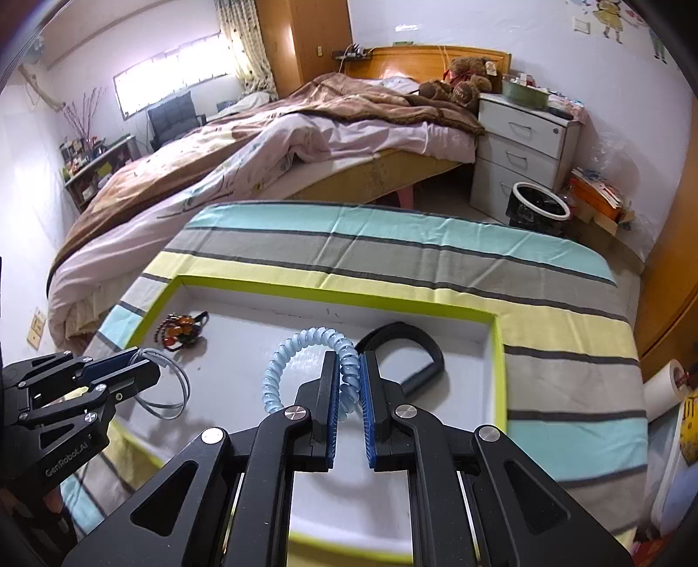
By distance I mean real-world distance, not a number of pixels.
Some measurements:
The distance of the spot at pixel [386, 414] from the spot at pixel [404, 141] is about 92cm.
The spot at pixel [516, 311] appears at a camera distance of 19cm.
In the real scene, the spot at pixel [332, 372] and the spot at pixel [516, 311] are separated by 18cm, point to point.
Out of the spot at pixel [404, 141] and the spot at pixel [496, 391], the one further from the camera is the spot at pixel [404, 141].
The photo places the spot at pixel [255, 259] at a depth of 27cm.
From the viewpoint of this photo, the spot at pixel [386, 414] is 7cm away.
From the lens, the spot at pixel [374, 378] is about 9cm away.
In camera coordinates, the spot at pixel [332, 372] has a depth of 10cm.
